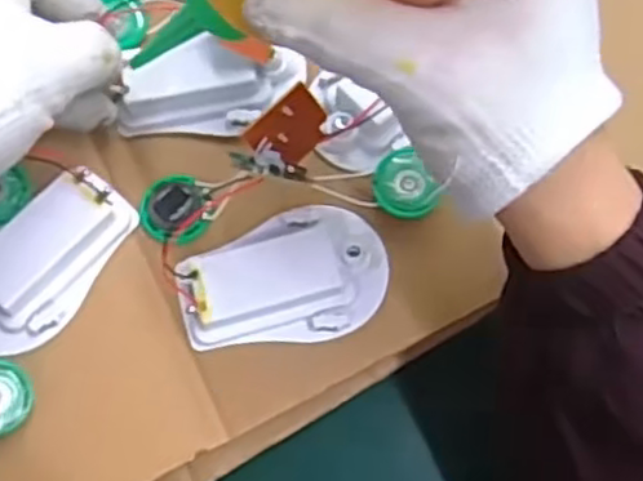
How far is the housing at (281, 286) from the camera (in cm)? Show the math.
Edge pixels: (180, 298), (390, 268)
Physical size ~ 8.1 cm
Size in the image = sqrt((390 - 180)**2 + (298 - 268)**2) = 212 px
Focal length ~ 870 px
Distance from the camera = focal length * physical size / size in the image = 870 * 8.1 / 212 = 33.2 cm
